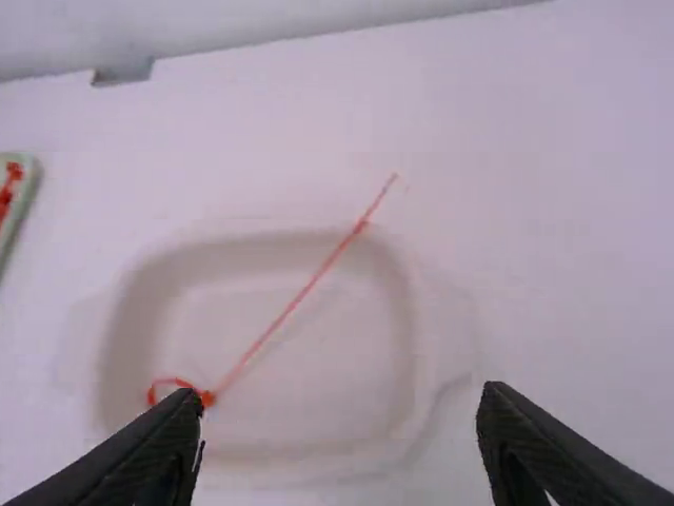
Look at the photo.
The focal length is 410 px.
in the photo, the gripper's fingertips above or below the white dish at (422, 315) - below
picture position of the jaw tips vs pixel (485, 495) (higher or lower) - higher
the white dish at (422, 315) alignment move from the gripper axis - right 2 inches, then down 2 inches
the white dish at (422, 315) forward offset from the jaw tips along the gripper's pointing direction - 5 inches
